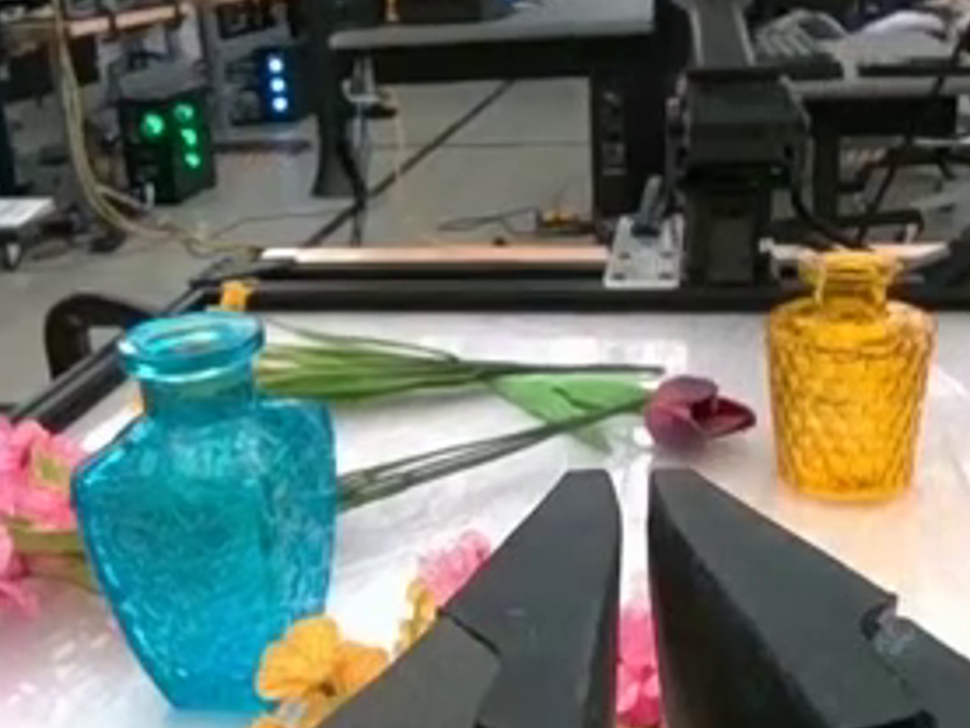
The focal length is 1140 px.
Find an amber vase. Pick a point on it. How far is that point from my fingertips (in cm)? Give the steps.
Where the fingertips would meet: at (632, 542), depth ≈ 11.0 cm
Amber vase: at (849, 337), depth ≈ 48.1 cm
Ahead = object depth - fingertip depth = 48.1 - 11.0 = 37.1 cm
Right of the fingertips ≈ 12.6 cm
Down from the fingertips ≈ -2.2 cm
Distance = √(ahead² + right² + down²) = √(37.1² + 12.6² + (-2.2)²) = 39.2 cm
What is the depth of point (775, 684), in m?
0.070
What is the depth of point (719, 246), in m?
0.753
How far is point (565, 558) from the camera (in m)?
0.084
